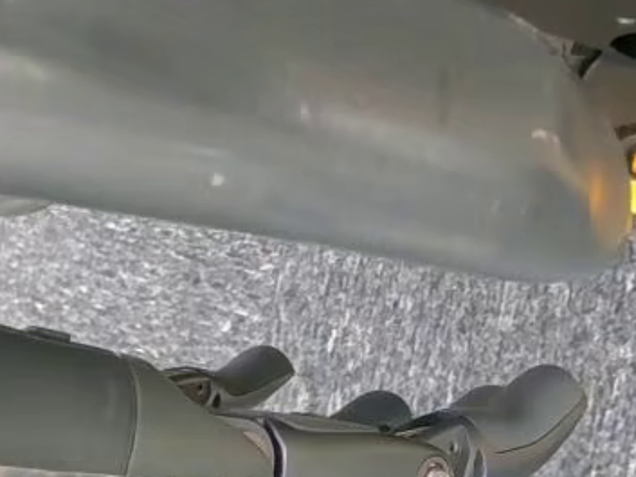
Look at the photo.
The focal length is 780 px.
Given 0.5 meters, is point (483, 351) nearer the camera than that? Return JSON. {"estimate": false}
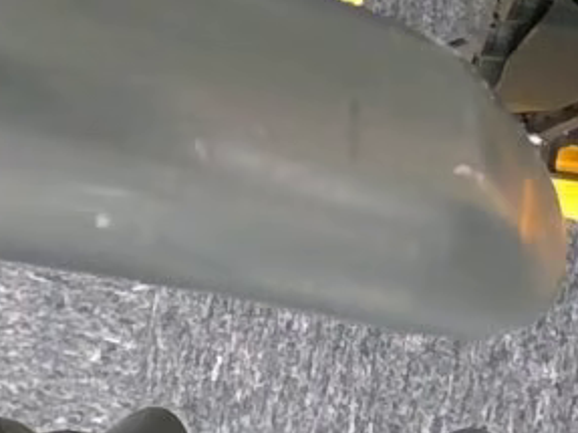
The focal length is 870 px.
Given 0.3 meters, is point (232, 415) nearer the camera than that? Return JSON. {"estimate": false}
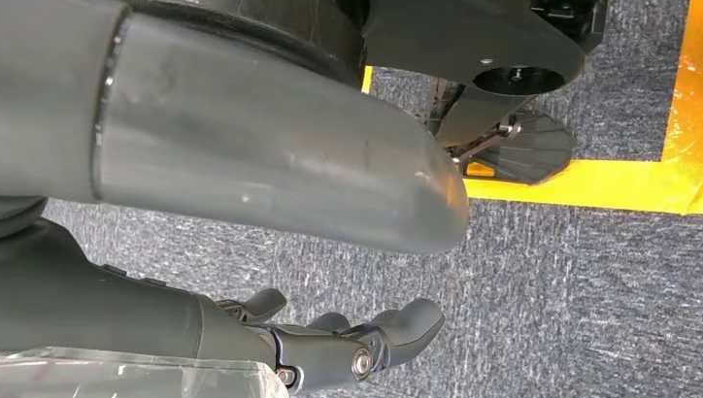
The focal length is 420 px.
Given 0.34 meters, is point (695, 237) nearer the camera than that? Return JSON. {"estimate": false}
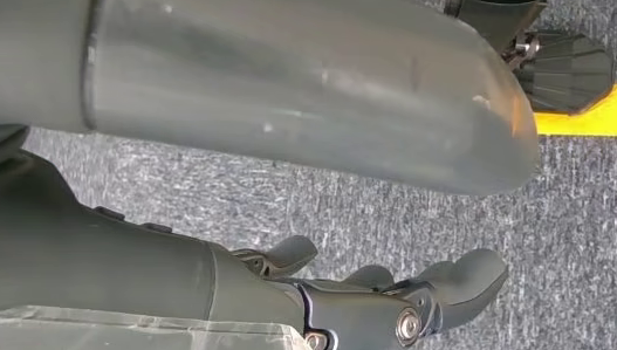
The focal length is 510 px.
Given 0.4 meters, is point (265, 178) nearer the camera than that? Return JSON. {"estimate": false}
